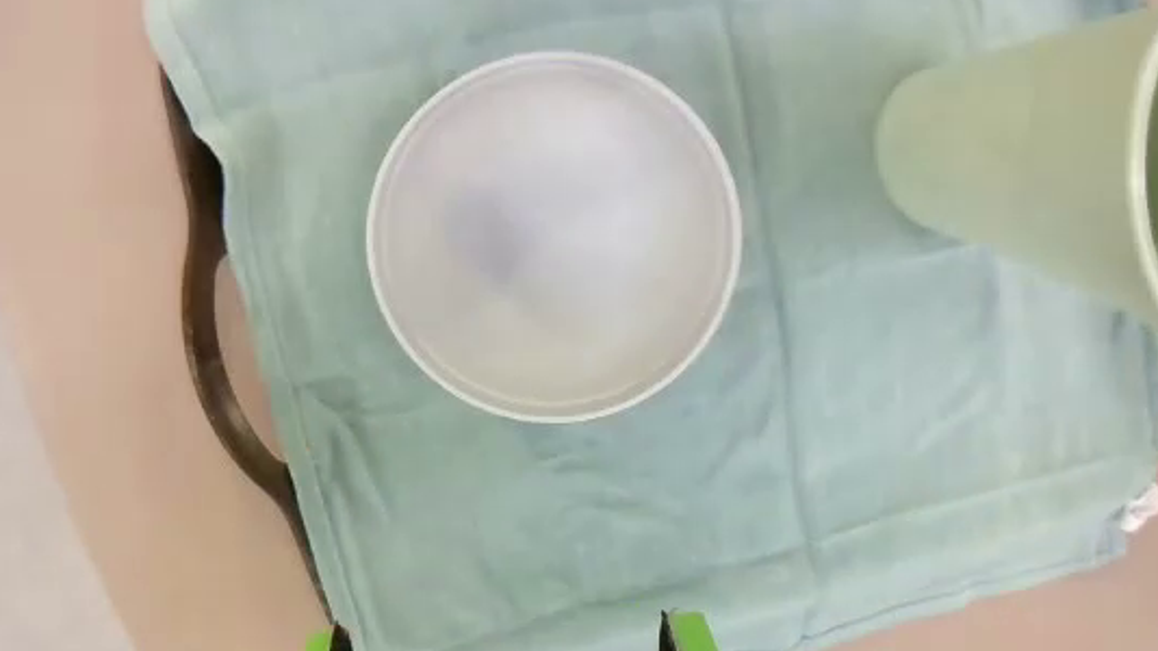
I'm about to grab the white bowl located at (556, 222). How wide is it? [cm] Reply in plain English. The white bowl located at (556, 222) is approximately 11.8 centimeters in width.
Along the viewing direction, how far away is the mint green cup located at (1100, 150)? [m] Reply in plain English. Along the camera's viewing axis, the mint green cup located at (1100, 150) is 0.134 meters out.
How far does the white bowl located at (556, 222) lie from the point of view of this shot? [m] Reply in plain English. In this image, the depth of the white bowl located at (556, 222) is roughly 0.278 meters.
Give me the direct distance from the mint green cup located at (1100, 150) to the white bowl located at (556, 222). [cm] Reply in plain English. As the crow flies, the mint green cup located at (1100, 150) to the white bowl located at (556, 222) is 18.7 centimeters.
